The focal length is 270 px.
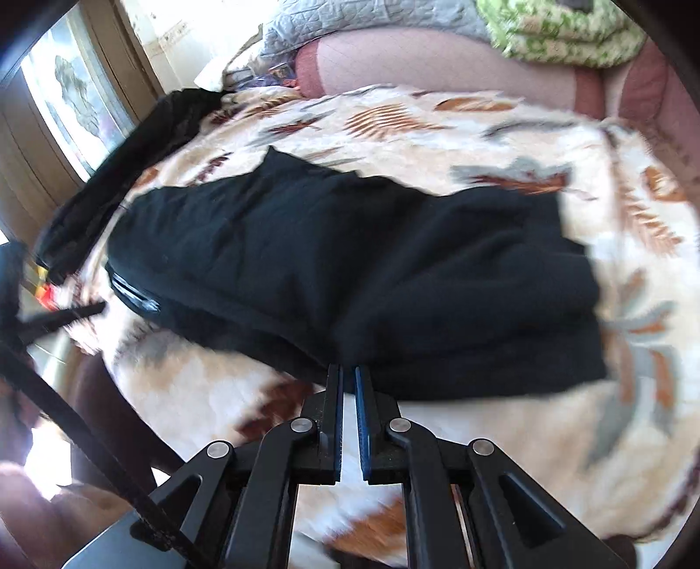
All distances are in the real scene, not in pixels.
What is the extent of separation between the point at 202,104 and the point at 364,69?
0.510m

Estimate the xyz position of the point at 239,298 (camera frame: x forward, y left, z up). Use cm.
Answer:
(17.2, 7.1, 0.2)

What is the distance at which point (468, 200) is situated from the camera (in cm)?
17.9

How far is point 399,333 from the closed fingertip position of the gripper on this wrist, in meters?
0.035

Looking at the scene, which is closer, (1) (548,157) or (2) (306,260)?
(2) (306,260)

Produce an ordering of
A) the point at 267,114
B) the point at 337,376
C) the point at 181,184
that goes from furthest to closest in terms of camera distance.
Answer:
the point at 267,114 > the point at 181,184 > the point at 337,376

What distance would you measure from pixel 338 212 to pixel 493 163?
201mm

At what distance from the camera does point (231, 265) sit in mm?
185

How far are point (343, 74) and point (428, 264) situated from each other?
647 millimetres

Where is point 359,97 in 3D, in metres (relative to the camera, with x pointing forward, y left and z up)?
(0.451, -0.030, 0.429)

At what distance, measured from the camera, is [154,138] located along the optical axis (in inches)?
18.69

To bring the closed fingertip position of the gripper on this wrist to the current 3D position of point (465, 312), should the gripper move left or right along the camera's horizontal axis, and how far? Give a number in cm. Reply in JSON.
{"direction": "right", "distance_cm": 6.3}

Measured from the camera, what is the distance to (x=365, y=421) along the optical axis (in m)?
0.081

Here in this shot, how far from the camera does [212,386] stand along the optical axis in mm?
169

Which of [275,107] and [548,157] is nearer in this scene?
[548,157]

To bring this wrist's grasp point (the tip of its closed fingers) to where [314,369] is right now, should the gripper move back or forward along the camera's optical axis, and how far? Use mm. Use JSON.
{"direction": "forward", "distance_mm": 25}

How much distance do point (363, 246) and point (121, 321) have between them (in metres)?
0.290

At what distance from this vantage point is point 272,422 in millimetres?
148

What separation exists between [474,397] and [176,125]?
2.800ft

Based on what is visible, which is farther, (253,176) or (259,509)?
(253,176)

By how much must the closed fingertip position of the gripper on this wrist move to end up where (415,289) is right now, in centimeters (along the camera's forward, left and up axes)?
(1.7, -3.8, 4.3)

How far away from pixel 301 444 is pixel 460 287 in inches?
4.52

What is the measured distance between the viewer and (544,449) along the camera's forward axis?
102 millimetres

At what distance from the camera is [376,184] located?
0.704 feet

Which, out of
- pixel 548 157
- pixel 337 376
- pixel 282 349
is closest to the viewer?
pixel 337 376

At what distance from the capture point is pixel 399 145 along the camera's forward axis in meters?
0.293

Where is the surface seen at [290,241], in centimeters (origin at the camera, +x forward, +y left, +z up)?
(18.3, 3.8, 4.2)
